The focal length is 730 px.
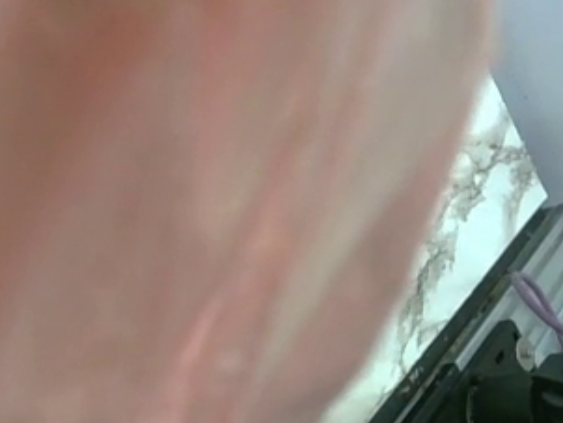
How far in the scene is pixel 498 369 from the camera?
608 millimetres

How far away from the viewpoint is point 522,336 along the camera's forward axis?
0.654 meters

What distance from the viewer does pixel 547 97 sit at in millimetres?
752

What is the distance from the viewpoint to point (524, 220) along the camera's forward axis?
721mm

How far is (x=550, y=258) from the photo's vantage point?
2.409 feet

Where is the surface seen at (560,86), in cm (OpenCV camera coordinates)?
(27.1, -12.1, 74.1)

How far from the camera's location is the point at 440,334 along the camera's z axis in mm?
582

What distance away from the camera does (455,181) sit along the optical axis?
2.135ft

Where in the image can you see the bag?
[103, 192]

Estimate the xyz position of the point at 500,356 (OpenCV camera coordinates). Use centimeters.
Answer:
(18.5, 12.4, 62.0)

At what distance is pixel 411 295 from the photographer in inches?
22.28
